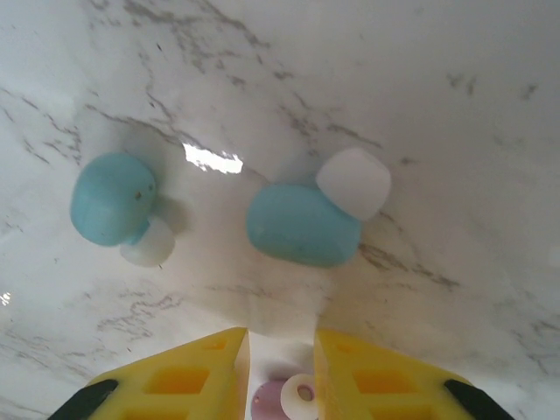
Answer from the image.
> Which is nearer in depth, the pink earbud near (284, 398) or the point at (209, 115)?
the point at (209, 115)
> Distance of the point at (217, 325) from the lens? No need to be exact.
0.10 metres
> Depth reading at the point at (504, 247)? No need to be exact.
0.06 metres
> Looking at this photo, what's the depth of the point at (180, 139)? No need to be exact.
0.07 metres
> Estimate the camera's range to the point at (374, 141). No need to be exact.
0.06 metres
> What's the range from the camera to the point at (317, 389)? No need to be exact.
0.09 metres
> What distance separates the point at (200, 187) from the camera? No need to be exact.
0.07 metres
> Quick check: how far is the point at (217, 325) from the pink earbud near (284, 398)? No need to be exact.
0.03 metres
